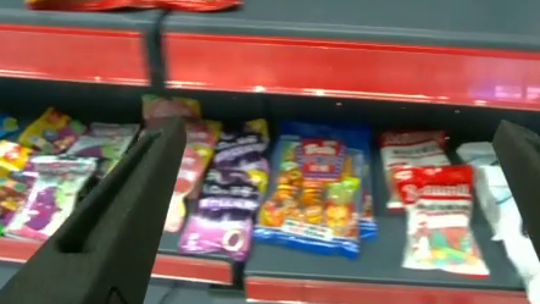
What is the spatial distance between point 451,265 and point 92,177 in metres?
0.593

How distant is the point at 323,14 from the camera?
297 millimetres

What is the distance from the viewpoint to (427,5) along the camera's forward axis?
296mm

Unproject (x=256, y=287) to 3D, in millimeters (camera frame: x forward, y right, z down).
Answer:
(608, -18, 203)

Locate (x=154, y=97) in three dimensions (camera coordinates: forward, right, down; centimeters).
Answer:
(79.6, -21.7, -10.3)

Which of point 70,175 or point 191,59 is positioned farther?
point 70,175

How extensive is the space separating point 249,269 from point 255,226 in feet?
0.214

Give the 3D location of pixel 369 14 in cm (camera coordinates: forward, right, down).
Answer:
(29.2, 7.5, -10.2)

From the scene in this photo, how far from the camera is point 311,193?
24.98 inches

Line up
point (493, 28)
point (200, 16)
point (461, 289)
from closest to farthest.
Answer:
point (493, 28) < point (200, 16) < point (461, 289)

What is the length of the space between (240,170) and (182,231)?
0.137m

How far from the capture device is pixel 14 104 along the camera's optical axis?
860 millimetres

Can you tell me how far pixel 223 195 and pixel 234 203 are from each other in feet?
0.083

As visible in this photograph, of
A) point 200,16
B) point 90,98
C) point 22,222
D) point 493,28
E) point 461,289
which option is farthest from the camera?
point 90,98

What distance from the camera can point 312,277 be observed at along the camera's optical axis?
1.930 ft

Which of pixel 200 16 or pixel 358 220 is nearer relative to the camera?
pixel 200 16

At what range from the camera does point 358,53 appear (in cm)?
27.4

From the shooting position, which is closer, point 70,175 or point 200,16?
point 200,16

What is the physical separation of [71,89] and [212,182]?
0.362 metres

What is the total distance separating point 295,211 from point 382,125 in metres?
0.245

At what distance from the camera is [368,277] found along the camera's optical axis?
0.576 meters

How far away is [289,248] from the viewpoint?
617 millimetres

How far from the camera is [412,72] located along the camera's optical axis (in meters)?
0.271
